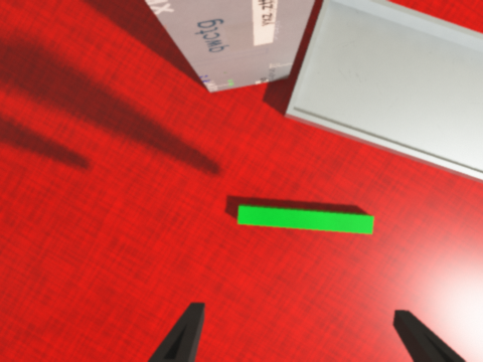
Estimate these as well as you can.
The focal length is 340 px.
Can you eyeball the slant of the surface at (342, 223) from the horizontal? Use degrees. 0 deg.
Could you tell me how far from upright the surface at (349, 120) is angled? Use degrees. 90 deg.
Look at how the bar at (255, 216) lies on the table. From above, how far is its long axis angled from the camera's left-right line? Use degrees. 4 deg.
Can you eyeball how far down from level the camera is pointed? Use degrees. 86 deg.
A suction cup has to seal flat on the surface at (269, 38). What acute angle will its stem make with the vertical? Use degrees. 90 deg.
